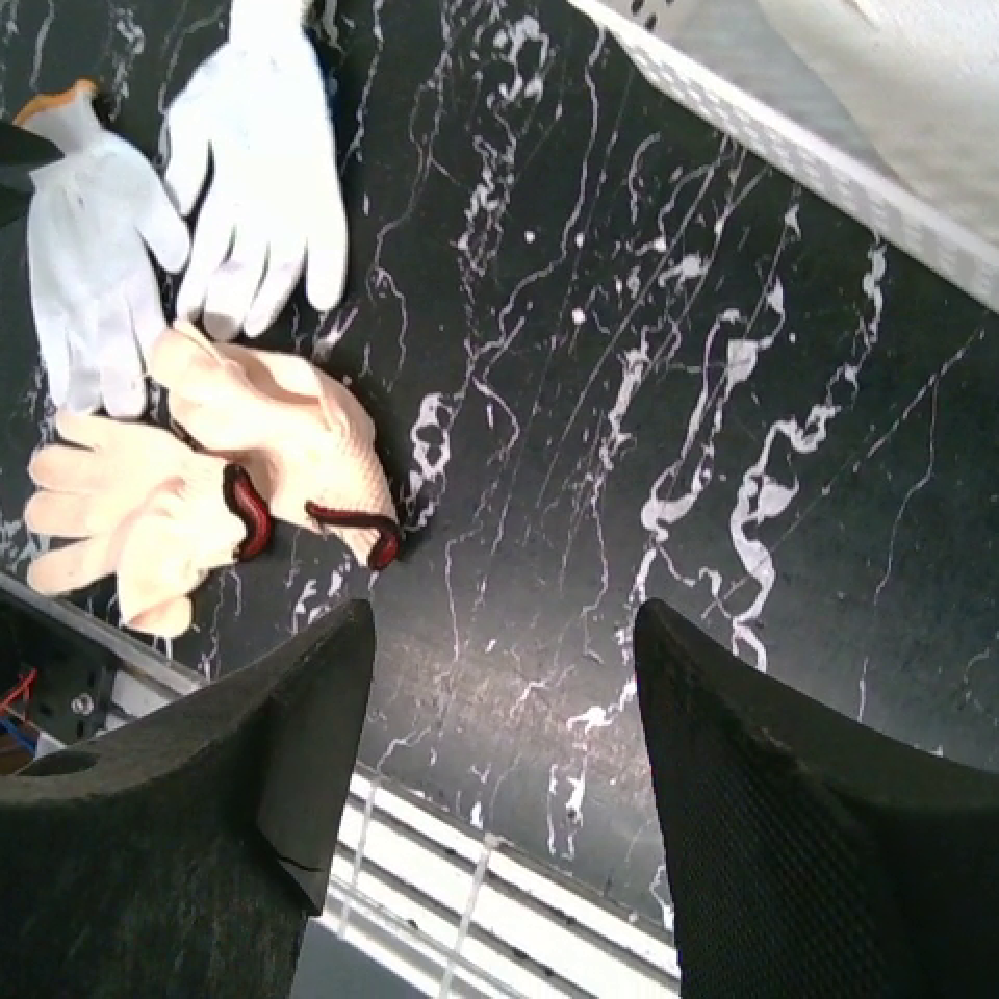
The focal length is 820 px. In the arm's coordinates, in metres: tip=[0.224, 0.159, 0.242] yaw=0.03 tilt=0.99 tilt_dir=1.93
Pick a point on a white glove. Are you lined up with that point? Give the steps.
White glove: pixel (250, 115)
Spot straight below the gripper: (748, 579)
Offset right in the image ≈ -0.270 m
Offset up in the image ≈ 0.262 m
Image right, in the arm's axes = (cos(yaw), sin(yaw)) = (cos(0.03), sin(0.03)) = (1.000, 0.030)
Image up, in the arm's axes = (-sin(yaw), cos(yaw)) = (-0.030, 1.000)
Move = offset right * image right + offset up * image up = -0.270 * (1.000, 0.030) + 0.262 * (-0.030, 1.000) = (-0.278, 0.254) m
Goal = tip + move = (0.224, 0.159) + (-0.278, 0.254) = (-0.054, 0.413) m
Length of the move = sqrt((-0.278)^2 + 0.254^2) = 0.377 m
Lined up (within 0.02 m)? 0.377 >= 0.02, so no
